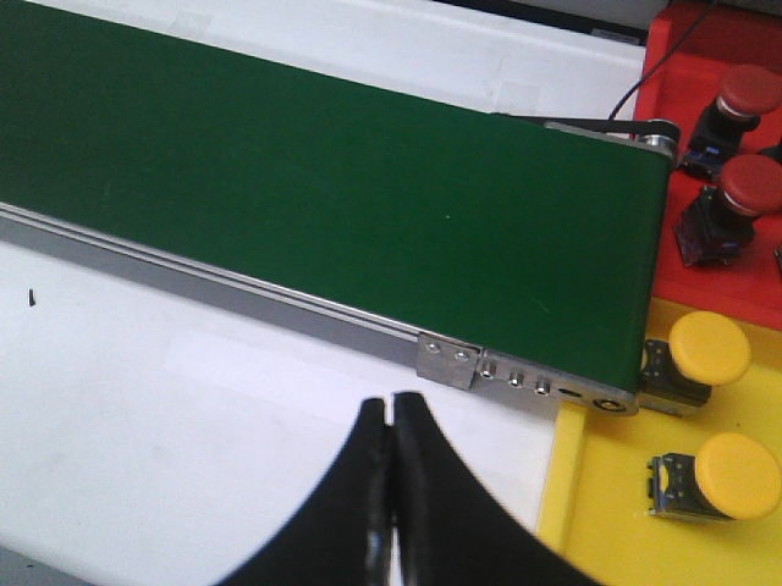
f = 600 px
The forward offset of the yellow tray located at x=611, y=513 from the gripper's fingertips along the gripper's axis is 171 mm.
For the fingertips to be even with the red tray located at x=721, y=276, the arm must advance 274 mm.
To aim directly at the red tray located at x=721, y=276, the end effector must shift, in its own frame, down.
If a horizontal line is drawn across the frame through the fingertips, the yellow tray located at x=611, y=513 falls below it.
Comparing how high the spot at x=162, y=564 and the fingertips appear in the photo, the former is lower.
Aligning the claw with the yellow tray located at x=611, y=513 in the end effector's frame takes 120 mm to the right and 168 mm down.
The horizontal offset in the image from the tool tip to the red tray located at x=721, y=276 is 213 mm to the right.
